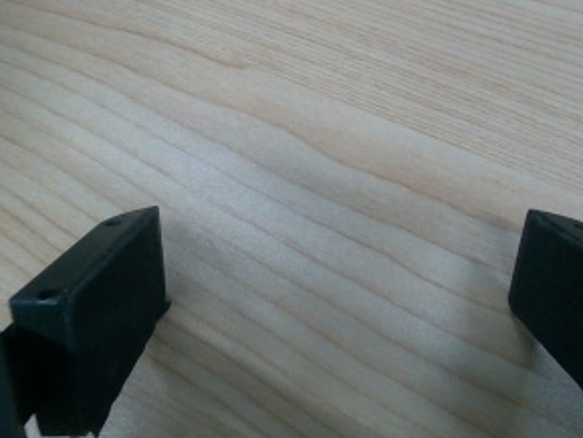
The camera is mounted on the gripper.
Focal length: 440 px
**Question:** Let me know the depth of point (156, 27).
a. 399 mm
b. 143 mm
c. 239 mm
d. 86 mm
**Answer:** b

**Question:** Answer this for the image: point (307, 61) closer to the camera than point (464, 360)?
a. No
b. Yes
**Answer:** a

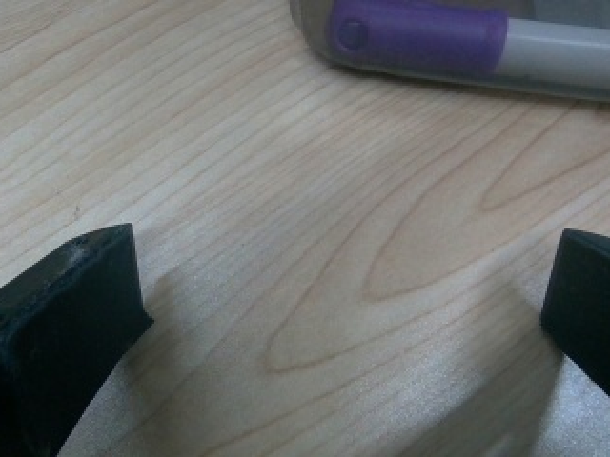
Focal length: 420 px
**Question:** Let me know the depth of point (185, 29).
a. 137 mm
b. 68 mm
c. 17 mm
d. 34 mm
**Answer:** a

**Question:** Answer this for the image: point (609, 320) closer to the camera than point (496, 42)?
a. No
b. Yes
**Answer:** b

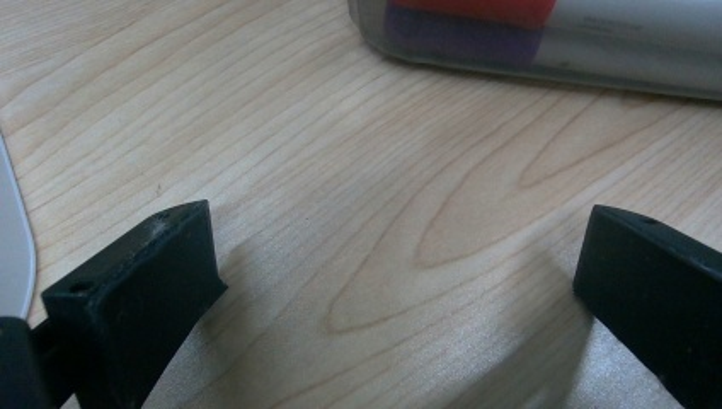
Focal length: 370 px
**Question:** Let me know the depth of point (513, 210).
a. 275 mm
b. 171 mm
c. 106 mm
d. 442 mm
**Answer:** c

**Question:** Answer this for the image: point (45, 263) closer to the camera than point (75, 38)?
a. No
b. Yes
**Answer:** b

